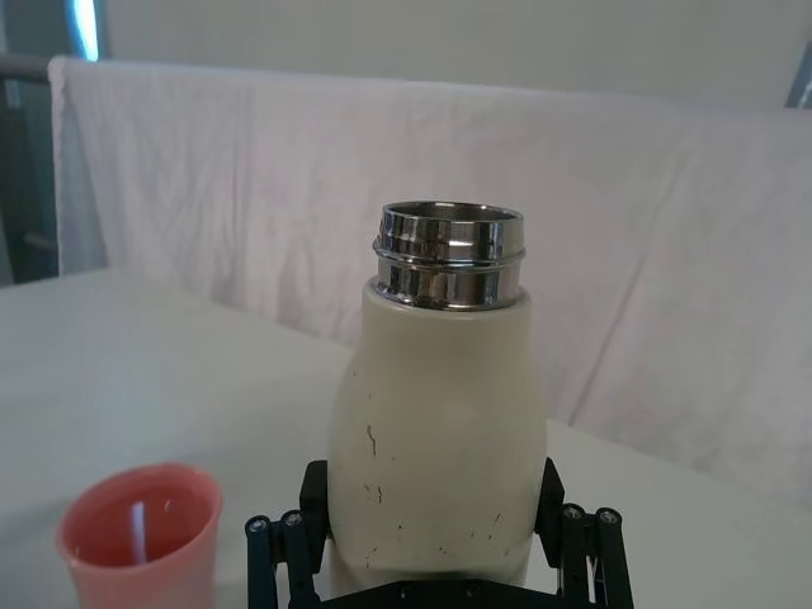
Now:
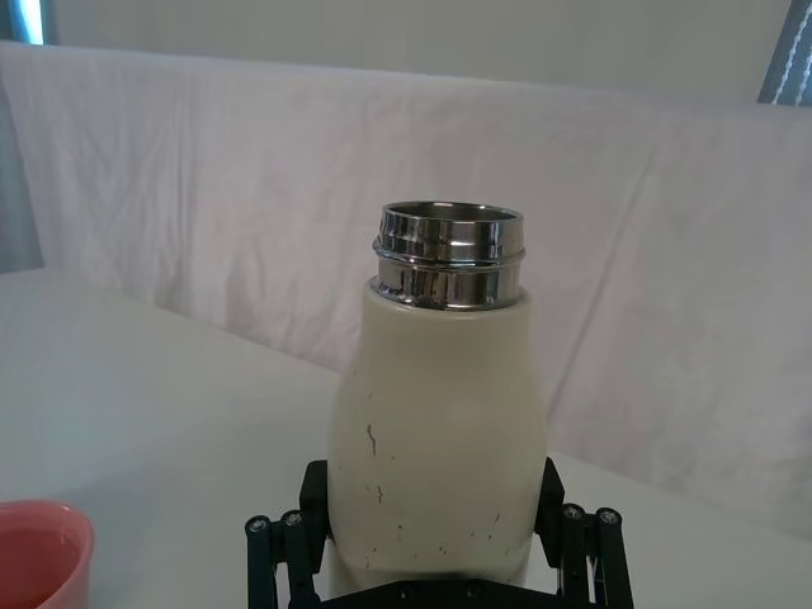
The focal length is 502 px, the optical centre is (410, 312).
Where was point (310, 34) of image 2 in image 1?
[349, 40]
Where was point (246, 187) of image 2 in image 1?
[296, 190]
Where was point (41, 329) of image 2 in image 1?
[119, 323]
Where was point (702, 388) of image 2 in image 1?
[726, 375]
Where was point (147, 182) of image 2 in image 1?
[204, 186]
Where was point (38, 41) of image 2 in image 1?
[94, 54]
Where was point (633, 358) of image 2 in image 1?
[661, 347]
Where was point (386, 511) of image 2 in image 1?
moved
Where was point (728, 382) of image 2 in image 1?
[752, 369]
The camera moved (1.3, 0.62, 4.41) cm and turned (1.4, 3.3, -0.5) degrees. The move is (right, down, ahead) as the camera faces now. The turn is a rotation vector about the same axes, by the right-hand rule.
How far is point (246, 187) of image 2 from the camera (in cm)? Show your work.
Match in image 1: (296, 190)
Lens distortion: small
Without the rotation = (296, 190) rotated by (-1.4, -3.3, 0.5) degrees = (267, 200)
Shift in x = 267 - 246 = 21 px
Pixels from centre = 267 - 410 = -143 px
Depth = (focal length * move right - pixels from centre * move ahead) / shift = (502 * 1.3 - (-143) * 4.41) / 21 = (652.6 - (-630.63)) / 21 = 1283.23 / 21 = 61.1 cm
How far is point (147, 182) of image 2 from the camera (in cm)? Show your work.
Match in image 1: (204, 186)
Lens distortion: small
Without the rotation = (204, 186) rotated by (-1.4, -3.3, 0.5) degrees = (172, 194)
Shift in x = 172 - 147 = 25 px
Pixels from centre = 172 - 410 = -238 px
Depth = (focal length * move right - pixels from centre * move ahead) / shift = (502 * 1.3 - (-238) * 4.41) / 25 = (652.6 - (-1049.58)) / 25 = 1702.18 / 25 = 68.1 cm
